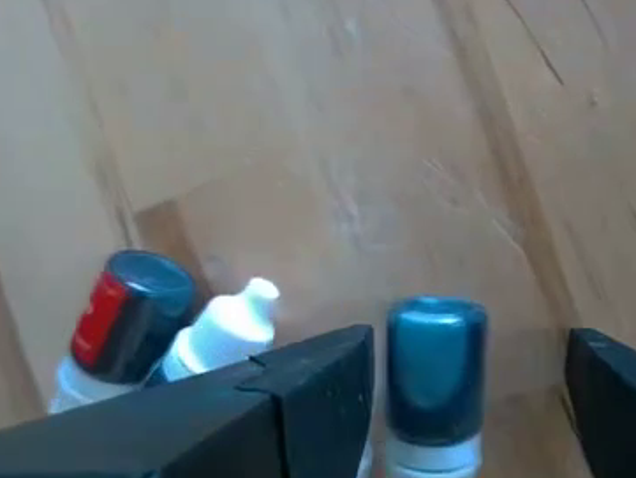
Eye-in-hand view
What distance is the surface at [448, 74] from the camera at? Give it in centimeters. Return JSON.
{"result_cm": 11.0}
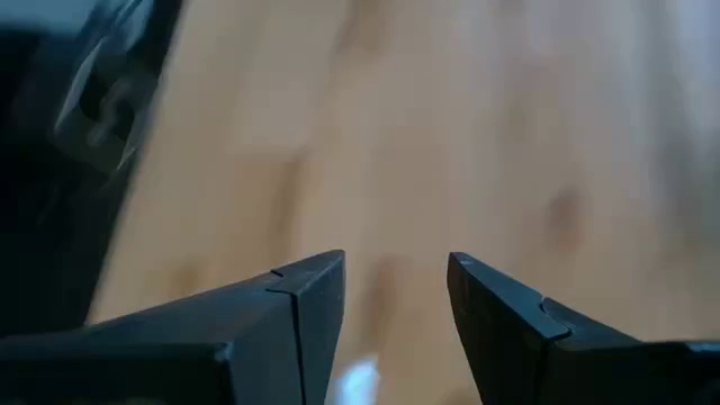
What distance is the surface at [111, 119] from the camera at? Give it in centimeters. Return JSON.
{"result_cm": 22.2}
